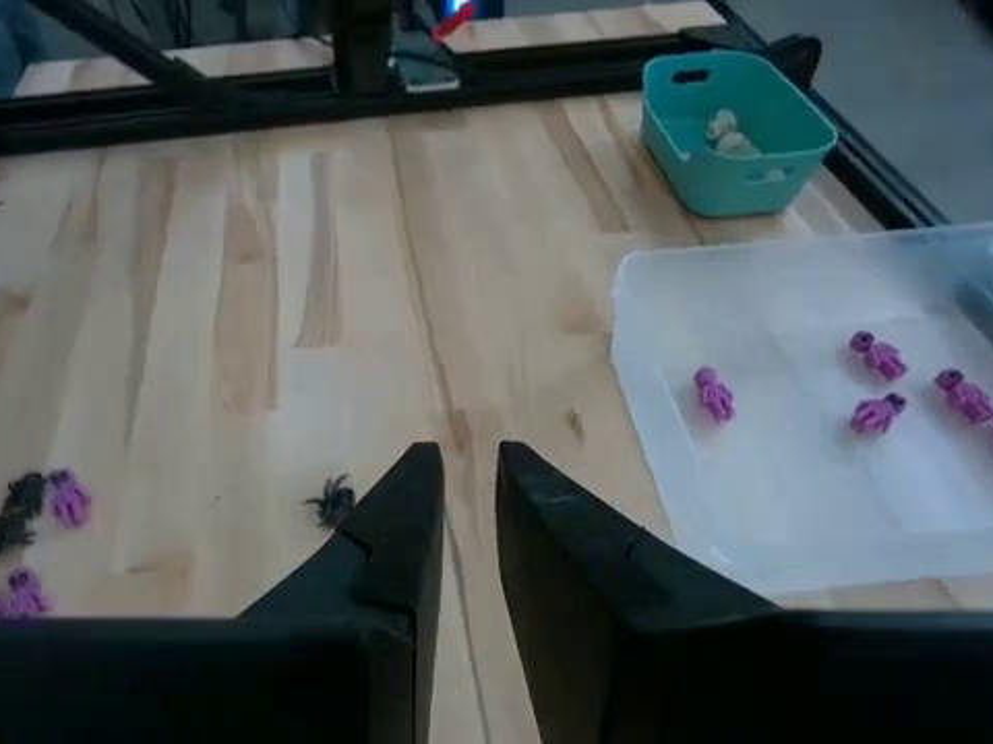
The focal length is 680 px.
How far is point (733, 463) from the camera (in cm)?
36.8
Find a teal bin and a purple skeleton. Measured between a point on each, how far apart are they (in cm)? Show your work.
Teal bin: at (700, 83), depth: about 56.9 cm
Purple skeleton: at (884, 360), depth: about 39.7 cm
Gap across the image: about 24.0 cm
Depth gap = 56.9 - 39.7 = 17.2 cm
Distance = sqrt(gap across the image^2 + depth gap^2) = sqrt(24.0^2 + 17.2^2) = 29.5 cm
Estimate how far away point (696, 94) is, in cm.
57.3
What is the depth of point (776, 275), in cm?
41.2
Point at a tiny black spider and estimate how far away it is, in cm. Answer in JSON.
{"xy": [23, 499], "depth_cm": 36.7}
